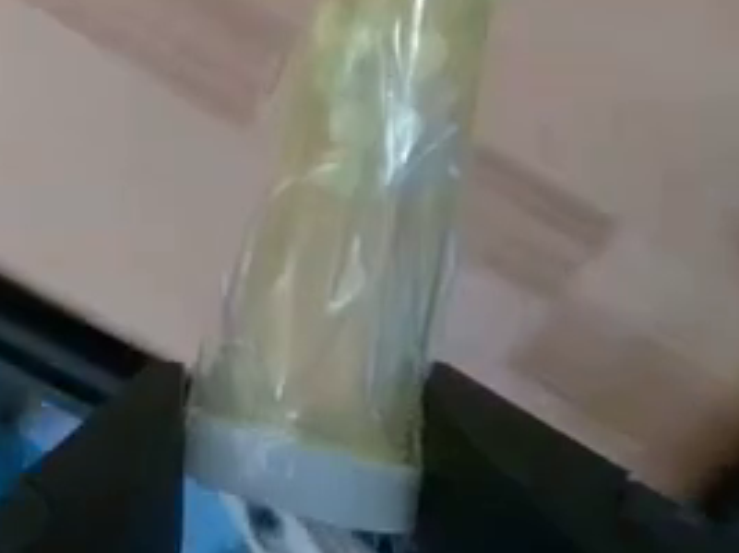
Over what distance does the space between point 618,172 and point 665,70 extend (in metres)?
0.024

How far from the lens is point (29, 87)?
0.654 ft

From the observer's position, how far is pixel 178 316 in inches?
9.09

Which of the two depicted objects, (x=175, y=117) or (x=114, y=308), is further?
(x=114, y=308)

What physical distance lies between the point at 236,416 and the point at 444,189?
40mm

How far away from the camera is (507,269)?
22.6 cm

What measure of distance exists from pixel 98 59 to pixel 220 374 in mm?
115

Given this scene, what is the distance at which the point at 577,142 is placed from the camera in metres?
0.210

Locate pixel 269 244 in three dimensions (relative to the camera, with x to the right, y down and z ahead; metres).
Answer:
(-0.013, -0.004, 0.115)

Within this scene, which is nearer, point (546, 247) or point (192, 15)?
point (192, 15)

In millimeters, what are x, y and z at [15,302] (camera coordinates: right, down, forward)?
(-94, 7, 228)

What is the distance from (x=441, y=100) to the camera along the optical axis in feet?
0.390

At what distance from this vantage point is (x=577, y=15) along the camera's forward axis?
0.643 feet

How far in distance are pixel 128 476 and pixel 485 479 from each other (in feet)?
0.111

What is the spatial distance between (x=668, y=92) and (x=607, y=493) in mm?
148

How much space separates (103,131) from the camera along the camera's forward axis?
20.5 cm

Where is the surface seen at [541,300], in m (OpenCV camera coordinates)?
(0.040, 0.005, 0.230)

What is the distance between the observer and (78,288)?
226 millimetres

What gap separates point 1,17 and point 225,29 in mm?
52

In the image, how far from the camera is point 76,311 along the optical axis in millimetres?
229

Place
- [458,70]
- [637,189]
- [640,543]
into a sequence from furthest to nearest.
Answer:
[637,189] → [458,70] → [640,543]

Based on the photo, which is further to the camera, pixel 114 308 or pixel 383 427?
pixel 114 308

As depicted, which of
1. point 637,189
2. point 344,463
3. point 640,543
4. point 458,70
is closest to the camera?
point 640,543
